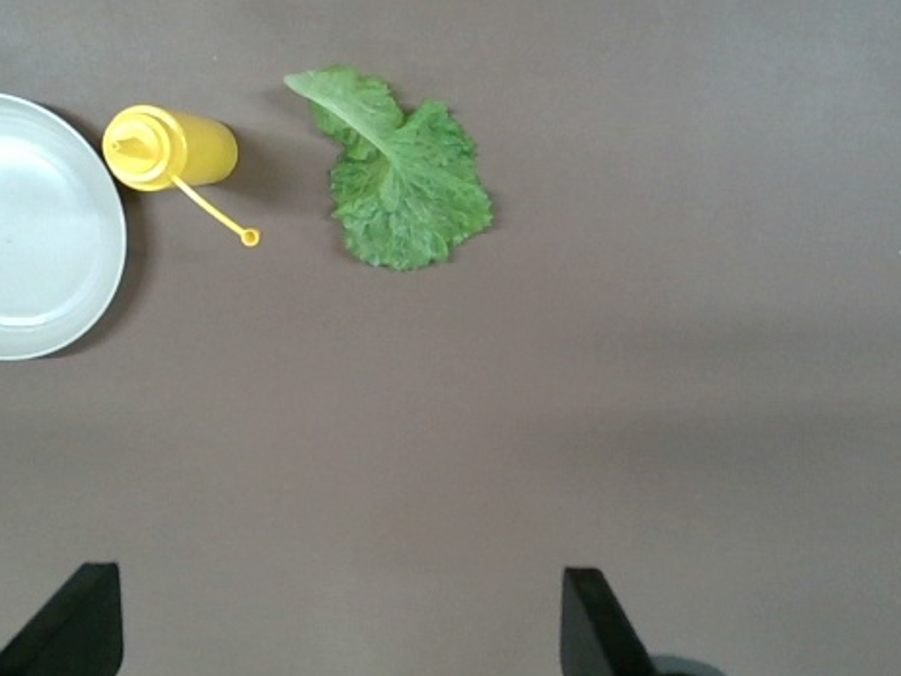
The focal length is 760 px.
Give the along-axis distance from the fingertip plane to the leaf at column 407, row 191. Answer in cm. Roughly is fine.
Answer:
approx. 39 cm
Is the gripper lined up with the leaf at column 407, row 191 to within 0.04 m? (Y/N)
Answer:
N
